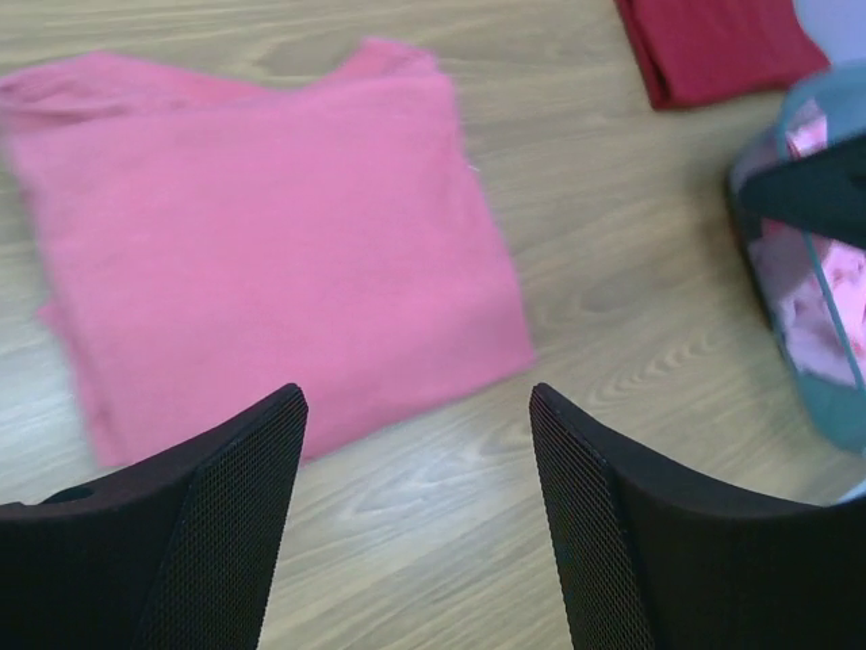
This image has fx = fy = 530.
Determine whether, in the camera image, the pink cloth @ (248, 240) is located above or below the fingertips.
above
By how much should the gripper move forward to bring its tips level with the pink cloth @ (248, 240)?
roughly 0.158 m
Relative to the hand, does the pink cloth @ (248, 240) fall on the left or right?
left
